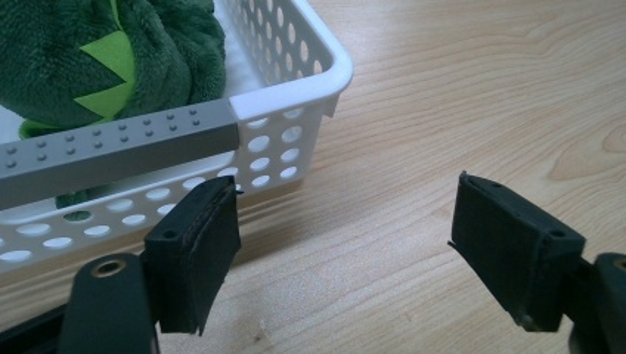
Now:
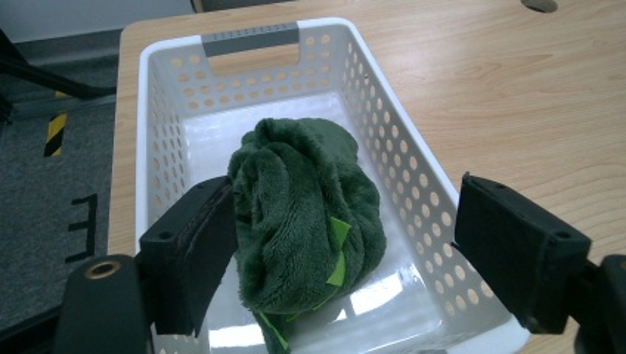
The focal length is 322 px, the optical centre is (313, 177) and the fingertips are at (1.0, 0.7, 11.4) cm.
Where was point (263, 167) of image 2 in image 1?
out of view
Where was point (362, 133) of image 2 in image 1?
out of view
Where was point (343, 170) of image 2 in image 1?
[175, 3]
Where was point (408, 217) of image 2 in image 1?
[259, 55]
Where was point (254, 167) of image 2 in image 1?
out of view
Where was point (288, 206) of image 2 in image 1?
out of view
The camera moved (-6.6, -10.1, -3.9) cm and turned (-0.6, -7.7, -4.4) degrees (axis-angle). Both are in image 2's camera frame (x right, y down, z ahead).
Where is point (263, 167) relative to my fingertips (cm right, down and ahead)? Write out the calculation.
Match in image 1: out of view, so can't triangulate
Depth ≈ 16.5 cm
Right of the camera = (x - centre x) × depth / focal length = (263 - 313) × 16.5 / 322 = -2.6 cm
Down from the camera = (y - centre y) × depth / focal length = (167 - 177) × 16.5 / 322 = -0.5 cm
From the fingertips = (right, down, depth) - fingertips = (-2.6, -0.5, 16.5) - (1.0, 0.7, 11.4) = (-3.6, -1.2, 5.1) cm
Between the fingers? no
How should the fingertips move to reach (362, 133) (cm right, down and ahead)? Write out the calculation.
Match in image 1: out of view, so can't triangulate
Depth ≈ 28.4 cm
Right of the camera = (x - centre x) × depth / focal length = (362 - 313) × 28.4 / 322 = 4.3 cm
Down from the camera = (y - centre y) × depth / focal length = (133 - 177) × 28.4 / 322 = -3.9 cm
From the fingertips = (right, down, depth) - fingertips = (4.3, -3.9, 28.4) - (1.0, 0.7, 11.4) = (3.3, -4.6, 17.0) cm
Between the fingers? no
